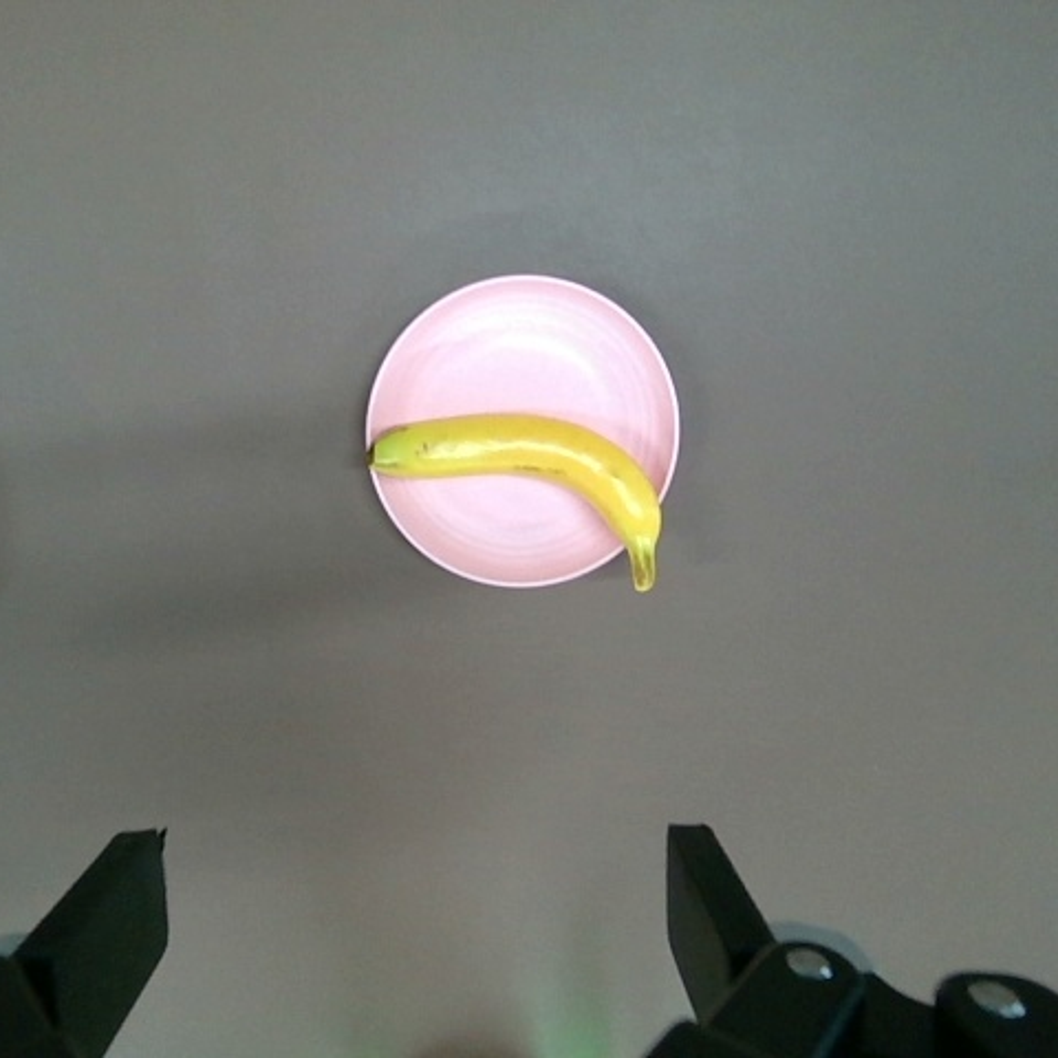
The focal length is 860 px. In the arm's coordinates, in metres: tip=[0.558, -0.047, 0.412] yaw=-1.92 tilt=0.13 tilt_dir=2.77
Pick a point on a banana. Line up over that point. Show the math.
Banana: at (534, 446)
Where the gripper would land: (450, 474)
Gap right in the image ≈ 0.052 m
Gap up in the image ≈ 0.022 m
Image right, in the arm's axes = (cos(yaw), sin(yaw)) = (cos(-1.92), sin(-1.92)) = (-0.342, -0.940)
Image up, in the arm's axes = (-sin(yaw), cos(yaw)) = (0.940, -0.342)
Move = gap right × image right + gap up × image up = 0.052 × (-0.342, -0.940) + 0.022 × (0.940, -0.342) = (0.003, -0.056) m
New position = tip + move = (0.558, -0.047) + (0.003, -0.056) = (0.561, -0.103) m
Length of the move = √(0.003² + (-0.056)²) = 0.056 m
Already lined up (within 0.02 m)? 0.056 ≥ 0.02, so no
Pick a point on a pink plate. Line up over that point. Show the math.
Pink plate: at (514, 342)
Where the gripper would land: (450, 474)
Gap right in the image ≈ 0.042 m
Gap up in the image ≈ 0.084 m
Image right, in the arm's axes = (cos(yaw), sin(yaw)) = (cos(-1.92), sin(-1.92)) = (-0.342, -0.940)
Image up, in the arm's axes = (-sin(yaw), cos(yaw)) = (0.940, -0.342)
Move = gap right × image right + gap up × image up = 0.042 × (-0.342, -0.940) + 0.084 × (0.940, -0.342) = (0.065, -0.068) m
New position = tip + move = (0.558, -0.047) + (0.065, -0.068) = (0.623, -0.115) m
Length of the move = √(0.065² + (-0.068)²) = 0.094 m
Already lined up (within 0.02 m)? 0.094 ≥ 0.02, so no
